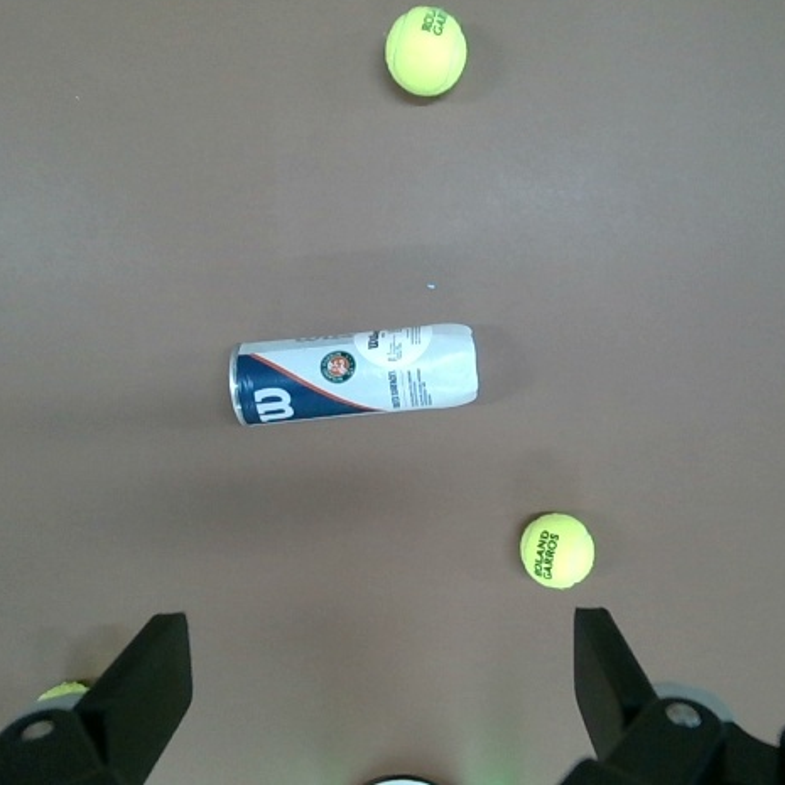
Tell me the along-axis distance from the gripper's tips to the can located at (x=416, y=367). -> Still 15.7 inches.
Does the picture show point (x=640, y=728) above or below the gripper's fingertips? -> In the picture, point (x=640, y=728) is below the gripper's fingertips.
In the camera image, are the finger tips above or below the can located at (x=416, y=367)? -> The finger tips appear below the can located at (x=416, y=367) in the camera image.
